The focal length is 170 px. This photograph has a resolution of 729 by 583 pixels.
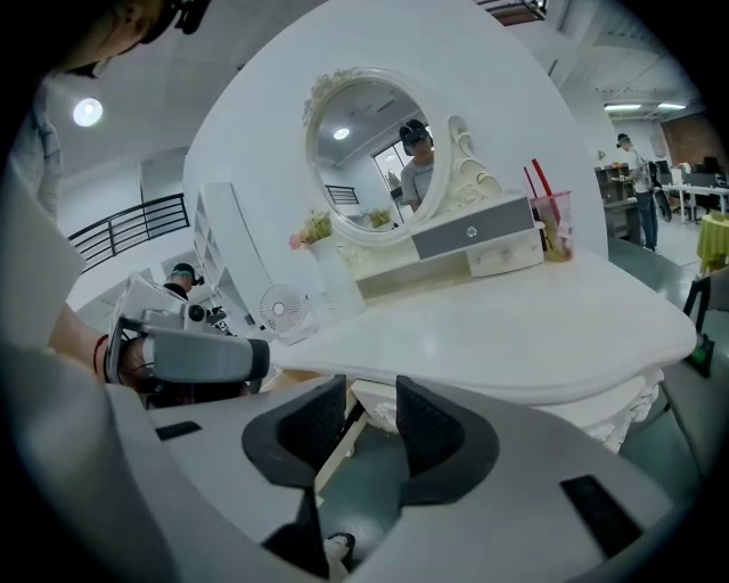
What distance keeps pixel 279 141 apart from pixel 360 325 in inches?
37.62

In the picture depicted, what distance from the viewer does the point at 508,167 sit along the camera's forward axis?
12.12 inches

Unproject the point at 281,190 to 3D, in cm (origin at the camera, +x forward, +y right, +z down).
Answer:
(76.0, -43.9, -52.7)

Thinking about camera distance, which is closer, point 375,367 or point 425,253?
point 375,367

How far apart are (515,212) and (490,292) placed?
0.521 feet

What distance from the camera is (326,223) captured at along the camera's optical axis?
448 millimetres

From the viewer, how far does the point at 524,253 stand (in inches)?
11.38

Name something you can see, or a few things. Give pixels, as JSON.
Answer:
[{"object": "oval mirror", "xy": [370, 154]}]

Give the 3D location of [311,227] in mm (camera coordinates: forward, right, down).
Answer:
(428, -147, -173)

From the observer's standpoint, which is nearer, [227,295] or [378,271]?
[378,271]

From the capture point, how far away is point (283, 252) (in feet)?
3.11

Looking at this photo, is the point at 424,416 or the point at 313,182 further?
the point at 313,182

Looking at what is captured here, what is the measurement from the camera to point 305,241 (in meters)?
0.44

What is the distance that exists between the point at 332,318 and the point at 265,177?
35.09 inches

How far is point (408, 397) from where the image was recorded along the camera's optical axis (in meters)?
0.09

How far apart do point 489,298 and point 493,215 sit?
15.5 centimetres

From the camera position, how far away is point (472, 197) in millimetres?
378

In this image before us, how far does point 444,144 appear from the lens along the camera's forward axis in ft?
1.16
